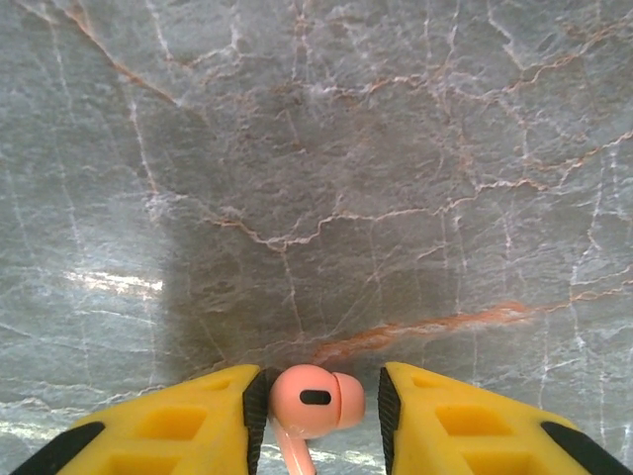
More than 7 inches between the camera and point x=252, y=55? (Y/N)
N
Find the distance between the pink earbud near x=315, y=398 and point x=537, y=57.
3.3 inches
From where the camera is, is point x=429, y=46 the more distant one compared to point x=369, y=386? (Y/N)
N
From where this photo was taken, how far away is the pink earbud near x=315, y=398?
3.2 inches
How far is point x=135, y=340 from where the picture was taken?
3.4 inches
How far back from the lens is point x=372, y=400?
3.8 inches
